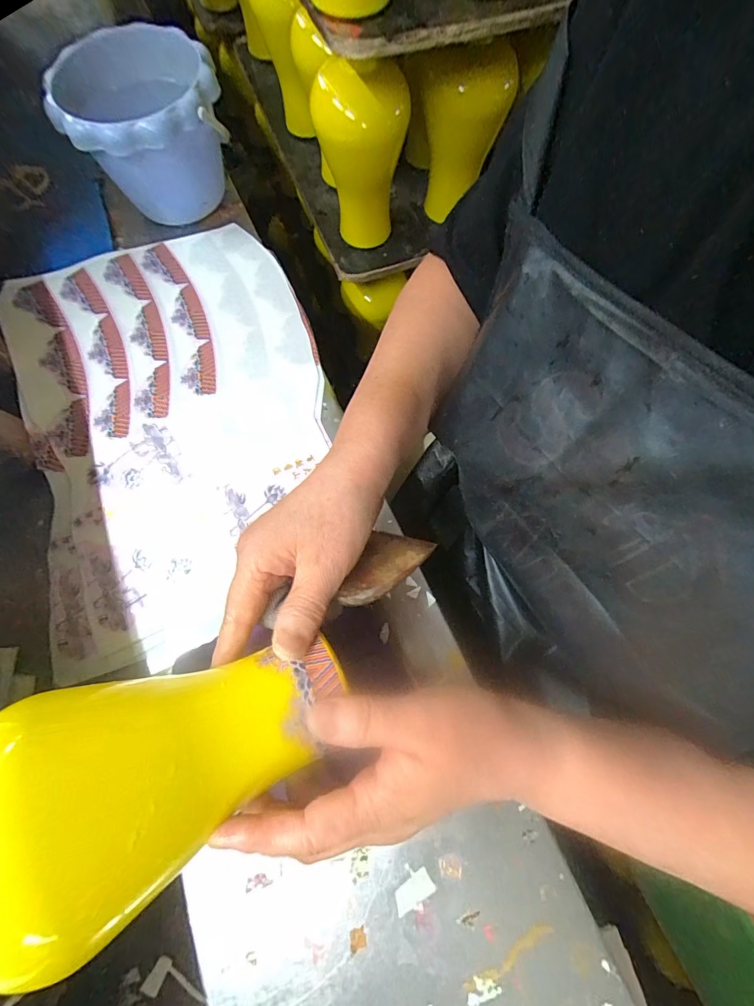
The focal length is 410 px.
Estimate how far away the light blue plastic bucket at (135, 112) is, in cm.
43.4
